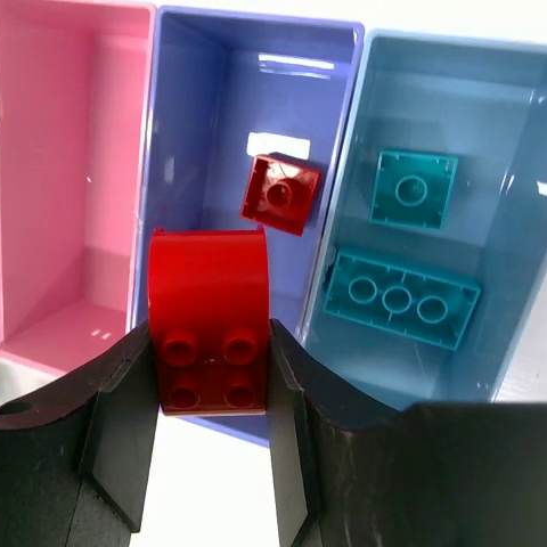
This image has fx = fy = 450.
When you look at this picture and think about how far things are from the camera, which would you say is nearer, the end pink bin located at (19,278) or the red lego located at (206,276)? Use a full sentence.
Of the end pink bin located at (19,278) and the red lego located at (206,276), the shallower in depth is the red lego.
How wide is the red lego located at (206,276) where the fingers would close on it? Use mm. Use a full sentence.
The span of the red lego located at (206,276) from edge to edge is 31 mm.
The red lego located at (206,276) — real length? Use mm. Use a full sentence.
The object referred to as the red lego located at (206,276) is roughly 52 mm long.
